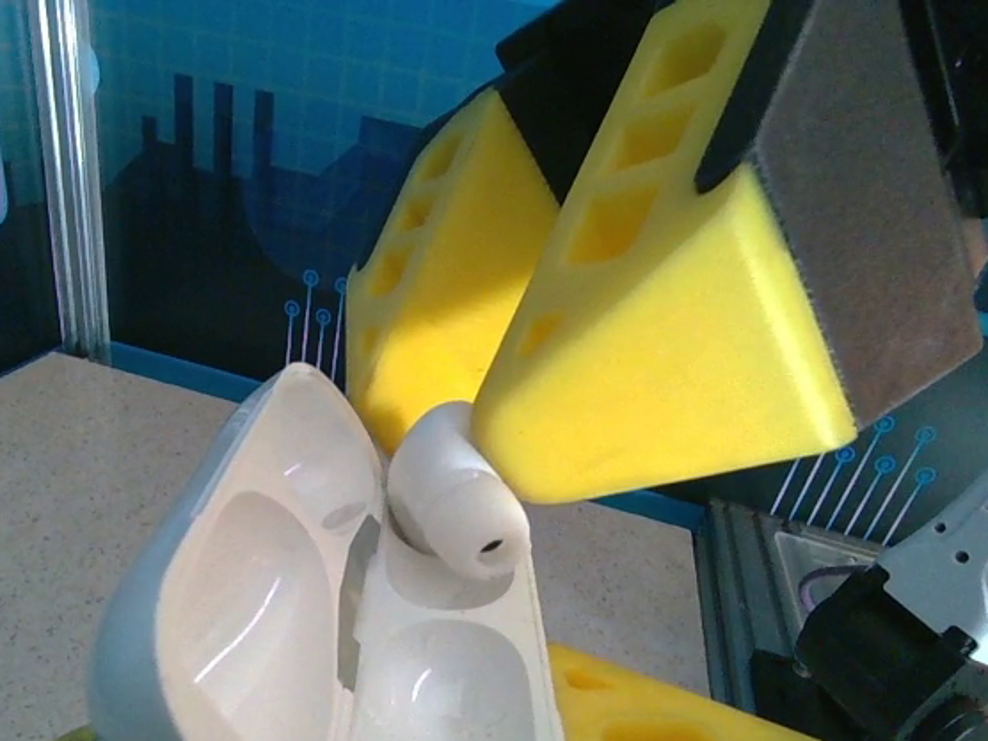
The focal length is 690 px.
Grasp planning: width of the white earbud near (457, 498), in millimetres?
I'd say 14 millimetres.
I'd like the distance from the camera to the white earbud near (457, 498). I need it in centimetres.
Roughly 7.9 centimetres.
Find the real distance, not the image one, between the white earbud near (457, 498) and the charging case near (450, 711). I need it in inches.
~0.9 inches
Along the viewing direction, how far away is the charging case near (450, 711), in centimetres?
It's roughly 6.5 centimetres from the lens.
